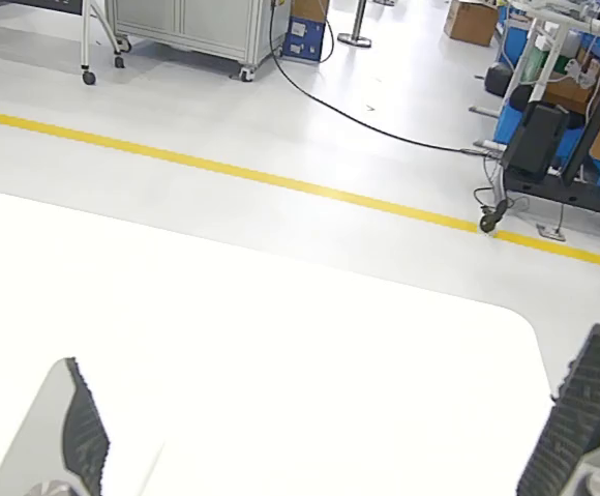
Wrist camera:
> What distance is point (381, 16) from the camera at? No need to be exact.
613 cm
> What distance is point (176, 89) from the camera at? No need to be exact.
316 cm
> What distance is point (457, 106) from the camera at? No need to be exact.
379 cm
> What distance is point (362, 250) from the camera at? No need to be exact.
199 cm
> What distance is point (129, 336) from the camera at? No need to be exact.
39 cm
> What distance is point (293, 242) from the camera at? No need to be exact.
196 cm
